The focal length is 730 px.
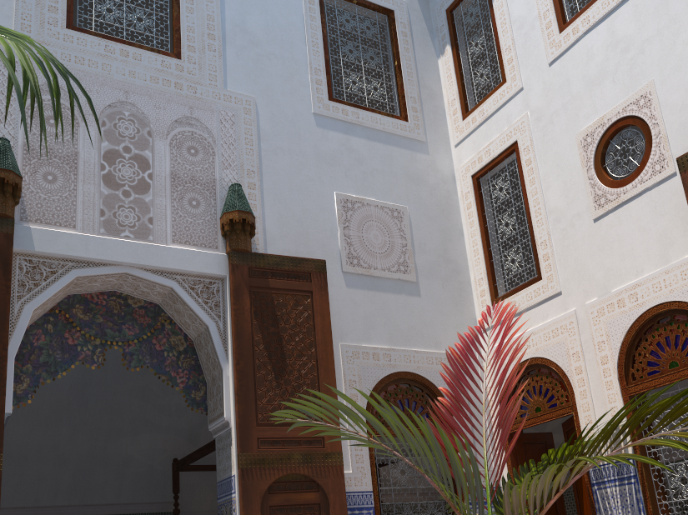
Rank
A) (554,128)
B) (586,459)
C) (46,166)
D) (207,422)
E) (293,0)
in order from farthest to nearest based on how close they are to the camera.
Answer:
(207,422) → (293,0) → (554,128) → (46,166) → (586,459)

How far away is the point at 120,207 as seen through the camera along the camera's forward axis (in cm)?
395

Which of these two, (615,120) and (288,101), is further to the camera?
(288,101)

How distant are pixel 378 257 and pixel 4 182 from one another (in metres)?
2.16

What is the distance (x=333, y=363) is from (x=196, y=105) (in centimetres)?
173

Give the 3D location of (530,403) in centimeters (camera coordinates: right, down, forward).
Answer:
(114, 89, 435)

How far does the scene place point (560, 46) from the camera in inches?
180

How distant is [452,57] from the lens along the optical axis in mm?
5586

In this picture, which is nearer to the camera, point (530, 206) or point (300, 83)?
point (530, 206)

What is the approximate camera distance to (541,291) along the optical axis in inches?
173

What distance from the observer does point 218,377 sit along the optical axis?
390cm

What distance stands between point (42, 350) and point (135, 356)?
0.47 meters

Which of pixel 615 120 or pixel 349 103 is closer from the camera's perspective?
pixel 615 120

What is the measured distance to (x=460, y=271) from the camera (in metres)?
5.00

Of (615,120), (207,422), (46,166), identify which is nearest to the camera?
(46,166)

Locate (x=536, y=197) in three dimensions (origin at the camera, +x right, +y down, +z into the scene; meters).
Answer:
(1.19, -0.36, 4.56)

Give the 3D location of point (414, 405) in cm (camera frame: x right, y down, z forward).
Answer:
(43, 90, 439)

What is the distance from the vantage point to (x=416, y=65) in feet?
18.4

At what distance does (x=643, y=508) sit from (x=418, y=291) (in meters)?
1.90

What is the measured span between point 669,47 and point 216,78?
255cm

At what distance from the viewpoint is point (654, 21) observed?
3993mm

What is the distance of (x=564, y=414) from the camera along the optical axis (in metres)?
4.08

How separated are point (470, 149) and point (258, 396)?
2.46 m
